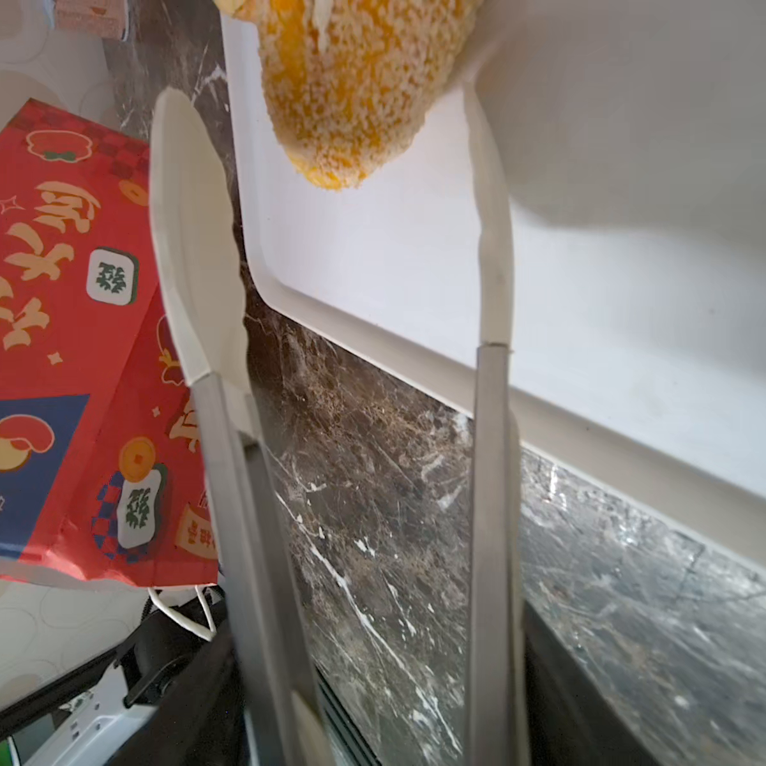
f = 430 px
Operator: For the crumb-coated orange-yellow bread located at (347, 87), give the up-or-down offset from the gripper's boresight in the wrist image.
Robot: 10.1cm up
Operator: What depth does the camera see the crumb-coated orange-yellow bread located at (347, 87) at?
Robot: 11.1cm
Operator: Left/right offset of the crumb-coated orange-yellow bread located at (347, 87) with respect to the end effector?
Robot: 0.8cm to the left
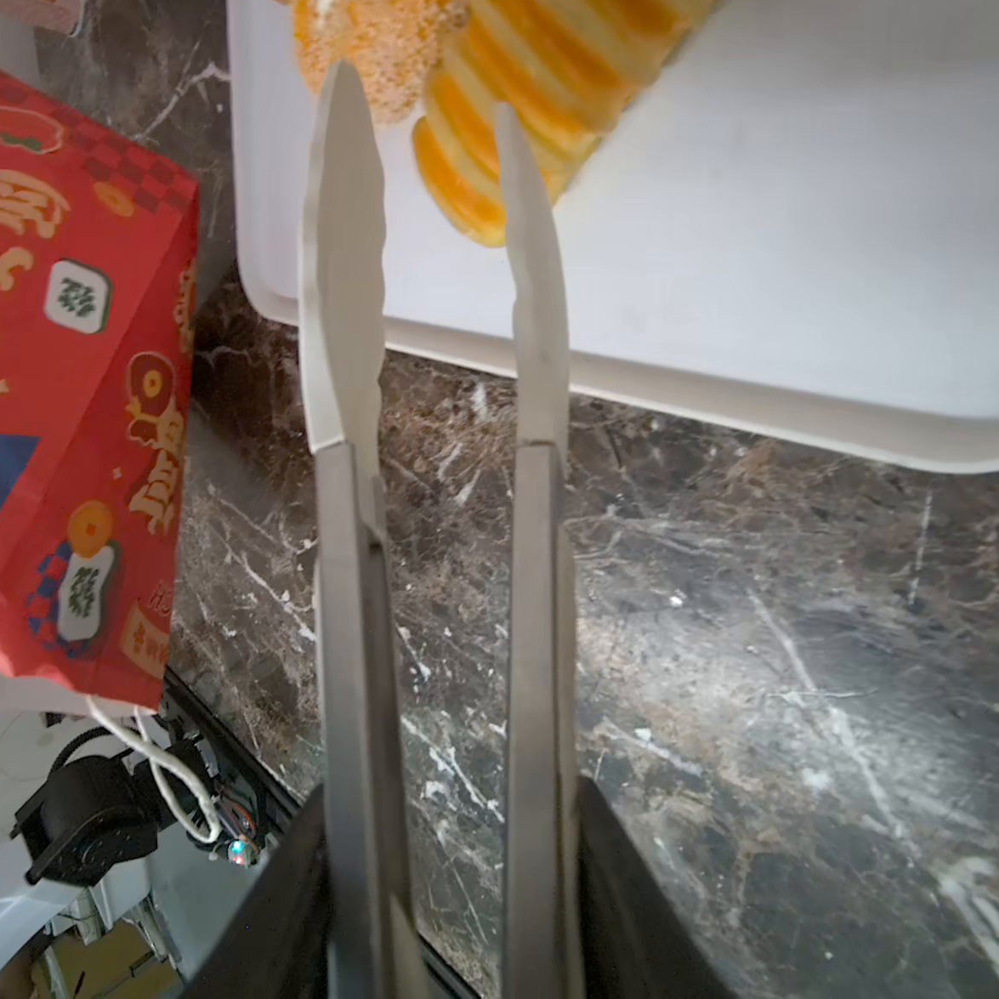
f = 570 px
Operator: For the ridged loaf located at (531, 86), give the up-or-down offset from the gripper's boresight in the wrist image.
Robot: 11.1cm up
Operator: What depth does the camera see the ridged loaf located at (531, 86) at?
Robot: 17.3cm
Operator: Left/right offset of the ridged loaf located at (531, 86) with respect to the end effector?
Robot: 2.5cm to the right
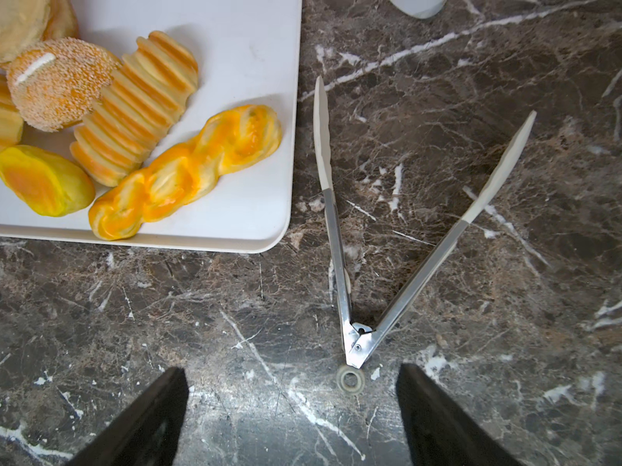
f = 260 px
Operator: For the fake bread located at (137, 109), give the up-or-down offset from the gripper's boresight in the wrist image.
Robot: 7.3cm up
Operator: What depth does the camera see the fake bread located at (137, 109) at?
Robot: 23.7cm
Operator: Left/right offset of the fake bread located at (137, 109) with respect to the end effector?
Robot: 13.8cm to the left
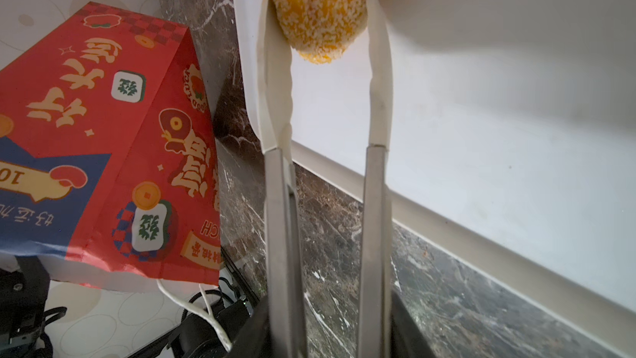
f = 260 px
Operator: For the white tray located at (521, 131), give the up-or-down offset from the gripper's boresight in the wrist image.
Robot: 4.7cm up
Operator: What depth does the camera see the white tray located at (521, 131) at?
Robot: 11.4cm
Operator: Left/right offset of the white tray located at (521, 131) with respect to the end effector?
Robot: 8.6cm to the right
